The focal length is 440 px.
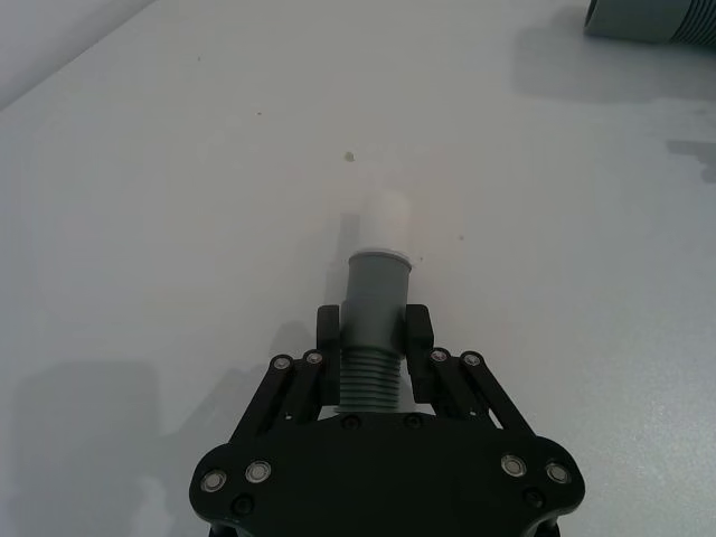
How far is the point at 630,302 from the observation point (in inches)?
7.07

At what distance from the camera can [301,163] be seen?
0.219 metres

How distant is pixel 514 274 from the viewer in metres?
0.188

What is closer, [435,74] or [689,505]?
[689,505]

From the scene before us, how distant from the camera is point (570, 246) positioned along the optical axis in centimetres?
19.2

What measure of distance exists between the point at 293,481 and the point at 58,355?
147 millimetres

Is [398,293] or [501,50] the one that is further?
[501,50]

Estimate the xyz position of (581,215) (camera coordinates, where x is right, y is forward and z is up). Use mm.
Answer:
(101, 197, 25)

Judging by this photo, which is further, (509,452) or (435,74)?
(435,74)

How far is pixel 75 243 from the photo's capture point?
20.8 centimetres

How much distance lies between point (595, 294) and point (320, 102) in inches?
6.49

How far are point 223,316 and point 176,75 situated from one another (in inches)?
6.01

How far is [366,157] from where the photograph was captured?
21.9 centimetres

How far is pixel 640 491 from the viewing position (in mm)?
153

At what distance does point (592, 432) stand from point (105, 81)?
302 millimetres

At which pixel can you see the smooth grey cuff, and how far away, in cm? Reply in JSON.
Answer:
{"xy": [376, 286], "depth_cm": 16.5}

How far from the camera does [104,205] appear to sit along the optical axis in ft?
0.708

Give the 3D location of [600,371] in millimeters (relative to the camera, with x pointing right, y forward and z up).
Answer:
(95, 170, -40)
